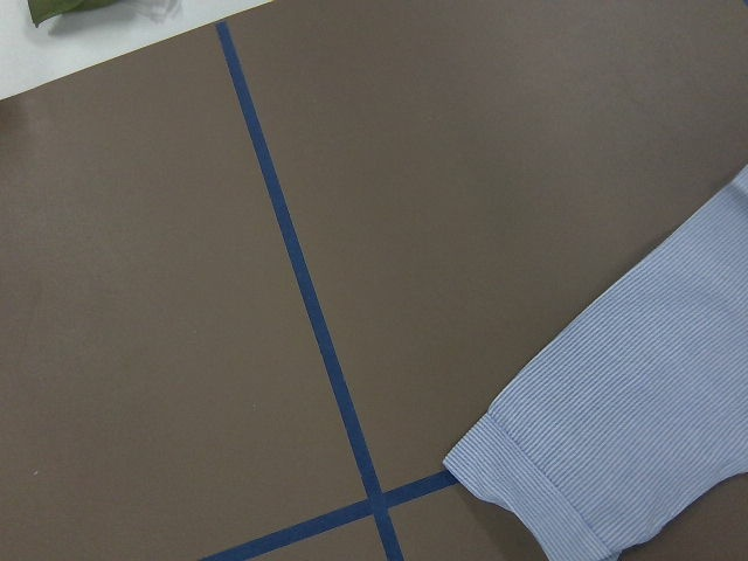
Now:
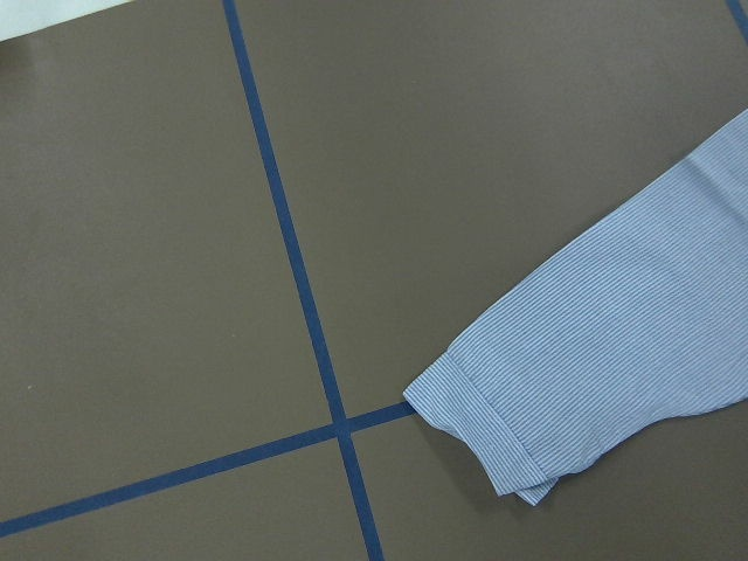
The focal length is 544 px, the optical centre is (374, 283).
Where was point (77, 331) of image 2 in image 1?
[85, 409]
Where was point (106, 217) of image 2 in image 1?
[111, 283]
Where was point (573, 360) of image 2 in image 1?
[628, 415]
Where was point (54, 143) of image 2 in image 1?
[53, 206]
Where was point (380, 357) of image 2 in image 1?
[414, 421]
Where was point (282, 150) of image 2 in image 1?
[294, 200]
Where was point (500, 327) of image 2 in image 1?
[545, 382]
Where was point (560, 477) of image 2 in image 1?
[625, 549]
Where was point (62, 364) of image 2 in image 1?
[70, 446]
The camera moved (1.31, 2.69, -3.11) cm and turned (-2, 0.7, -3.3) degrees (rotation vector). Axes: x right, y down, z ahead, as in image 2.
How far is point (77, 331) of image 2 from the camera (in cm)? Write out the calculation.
In image 1: (85, 409)
Lens distortion: small
Without the rotation = (85, 409) rotated by (2, -0.7, 3.3) degrees = (72, 373)
Disparity in y = 373 − 331 = 42 px
Pixels from centre = 373 − 283 = 90 px
Depth = (focal length × move down − pixels from centre × move ahead) / disparity = (544 × 2.69 − 90 × (-3.11)) / 42 = (1463.36 − (-279.9)) / 42 = 1743.26 / 42 = 41.5 cm
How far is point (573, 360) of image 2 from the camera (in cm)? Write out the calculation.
In image 1: (628, 415)
Lens distortion: small
Without the rotation = (628, 415) rotated by (2, -0.7, 3.3) degrees = (611, 408)
Disparity in y = 408 − 360 = 48 px
Pixels from centre = 408 − 283 = 125 px
Depth = (focal length × move down − pixels from centre × move ahead) / disparity = (544 × 2.69 − 125 × (-3.11)) / 48 = (1463.36 − (-388.75)) / 48 = 1852.11 / 48 = 38.6 cm
